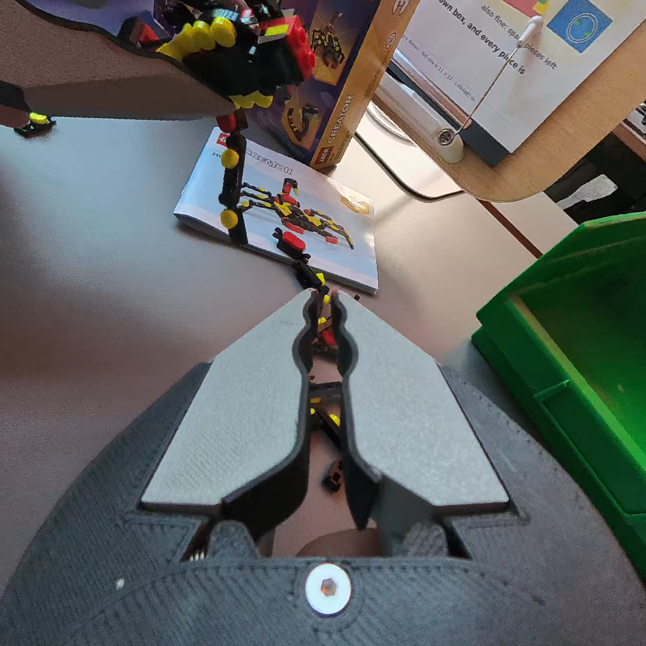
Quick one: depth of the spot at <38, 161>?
approximately 20.3cm
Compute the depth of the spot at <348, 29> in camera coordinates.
approximately 23.3cm
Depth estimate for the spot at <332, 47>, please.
approximately 24.4cm
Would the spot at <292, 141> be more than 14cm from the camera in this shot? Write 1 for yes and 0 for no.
1
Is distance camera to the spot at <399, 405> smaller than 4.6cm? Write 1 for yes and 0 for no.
0
